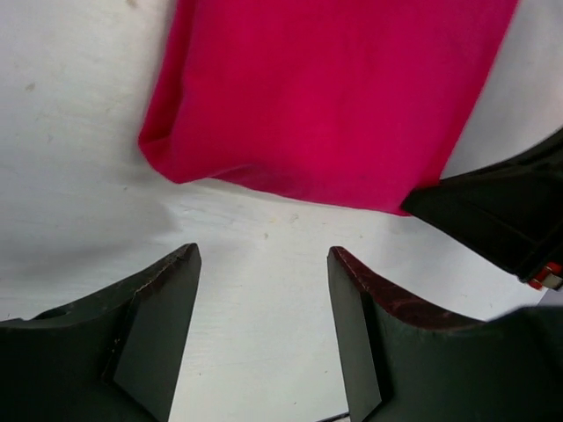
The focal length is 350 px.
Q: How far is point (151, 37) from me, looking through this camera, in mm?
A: Around 123 millimetres
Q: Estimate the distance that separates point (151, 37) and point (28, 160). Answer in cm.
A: Around 6.2 centimetres
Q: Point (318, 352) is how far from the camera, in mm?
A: Around 284 millimetres
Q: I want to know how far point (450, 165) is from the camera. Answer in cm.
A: Around 26.4 centimetres
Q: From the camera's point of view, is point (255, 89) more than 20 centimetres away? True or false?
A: False
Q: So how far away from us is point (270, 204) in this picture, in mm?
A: Around 187 millimetres
